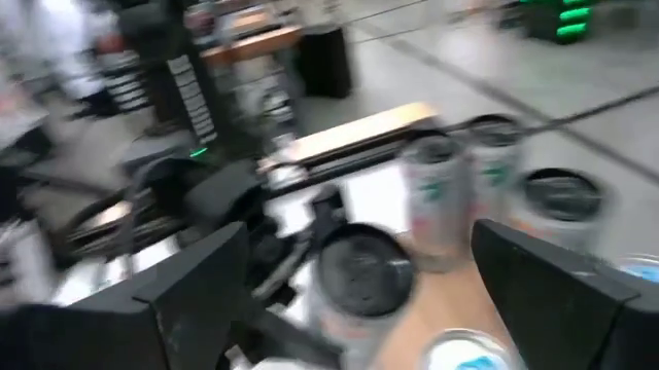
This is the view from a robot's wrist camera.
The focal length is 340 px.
| the tall can at (362, 268) horizontal offset from tool tip | 0.7 cm right |
| the tall can at (362, 268) approach-axis distance ahead of gripper | 4.9 cm |
| camera range to the silver can at (559, 199) | 22.6 cm |
| gripper line to the tall can at (362, 268), vertical (wrist cam) | 4.4 cm down |
| the silver can at (559, 199) lateral displacement from the jaws | 14.7 cm right |
